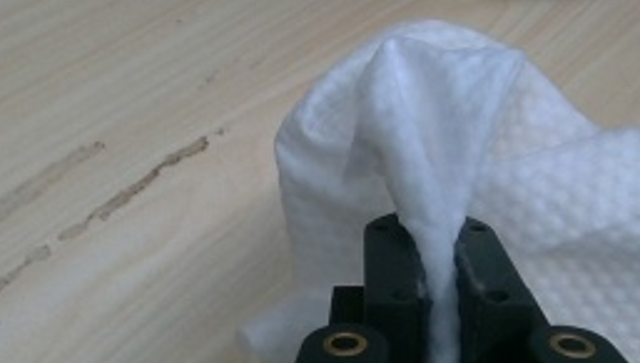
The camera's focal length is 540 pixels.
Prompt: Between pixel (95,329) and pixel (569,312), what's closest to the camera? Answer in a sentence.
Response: Between pixel (569,312) and pixel (95,329), the nearer to the camera turns out to be pixel (569,312).

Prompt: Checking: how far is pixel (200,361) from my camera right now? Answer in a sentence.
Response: Measured from the camera, pixel (200,361) is 17 centimeters away.

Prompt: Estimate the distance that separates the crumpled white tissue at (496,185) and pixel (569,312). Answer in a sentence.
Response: The Euclidean distance from the crumpled white tissue at (496,185) to pixel (569,312) measures 3 centimeters.

